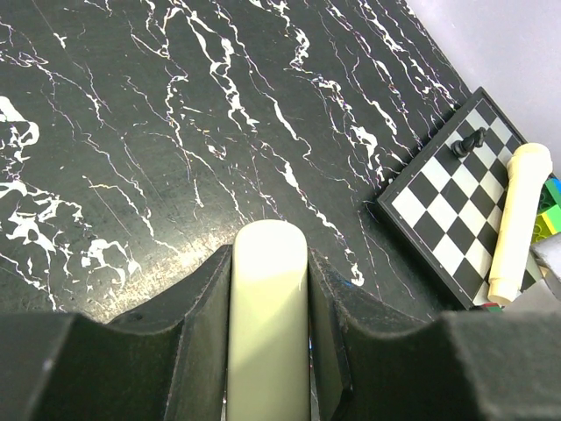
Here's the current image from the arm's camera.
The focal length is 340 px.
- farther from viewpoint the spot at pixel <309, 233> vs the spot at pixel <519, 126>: the spot at pixel <519, 126>
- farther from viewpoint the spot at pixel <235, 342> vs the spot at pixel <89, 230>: the spot at pixel <89, 230>
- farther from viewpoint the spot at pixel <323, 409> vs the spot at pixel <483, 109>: the spot at pixel <483, 109>
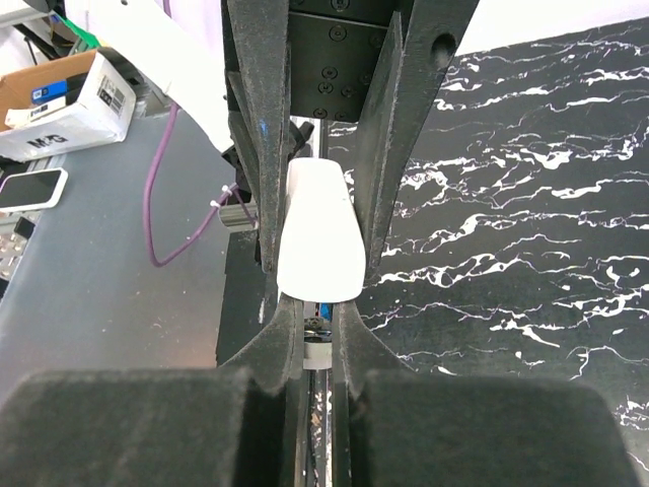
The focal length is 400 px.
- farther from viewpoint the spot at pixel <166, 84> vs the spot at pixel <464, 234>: the spot at pixel <464, 234>
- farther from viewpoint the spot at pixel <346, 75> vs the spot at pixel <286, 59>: the spot at pixel <346, 75>
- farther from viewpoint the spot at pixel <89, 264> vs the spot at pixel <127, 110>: the spot at pixel <127, 110>
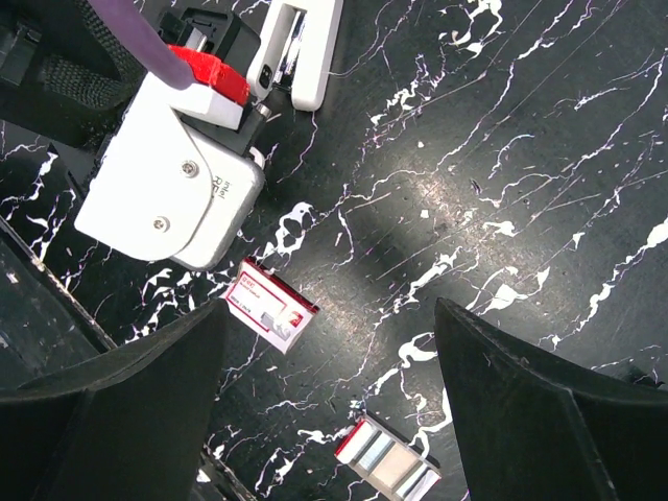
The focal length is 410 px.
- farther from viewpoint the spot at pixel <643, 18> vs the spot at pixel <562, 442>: the spot at pixel <643, 18>
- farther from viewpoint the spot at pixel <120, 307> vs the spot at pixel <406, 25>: the spot at pixel <120, 307>
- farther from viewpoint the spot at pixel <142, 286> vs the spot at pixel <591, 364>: the spot at pixel <142, 286>
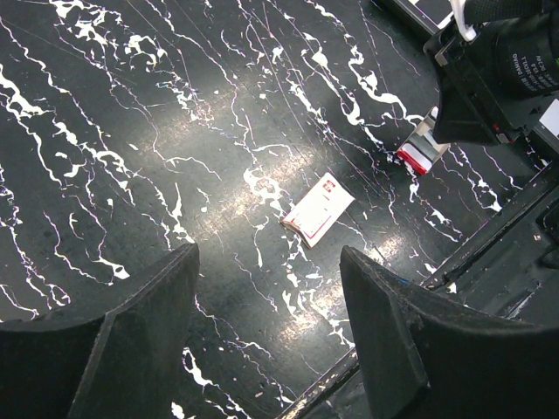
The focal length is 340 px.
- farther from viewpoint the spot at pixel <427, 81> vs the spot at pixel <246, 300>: the spot at pixel <427, 81>
